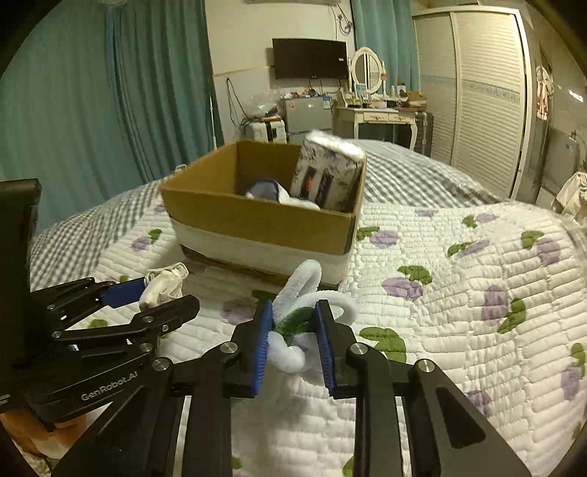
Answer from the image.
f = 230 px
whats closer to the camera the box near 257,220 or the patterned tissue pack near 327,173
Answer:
The box is the nearer one.
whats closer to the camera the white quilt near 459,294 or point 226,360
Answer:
Point 226,360 is the nearer one.
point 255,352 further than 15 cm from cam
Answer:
nope
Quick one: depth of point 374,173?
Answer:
Around 45.8 cm.
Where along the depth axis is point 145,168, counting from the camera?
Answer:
173.7 cm or so.
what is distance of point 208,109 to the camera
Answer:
Point 208,109 sits about 170.0 cm away.
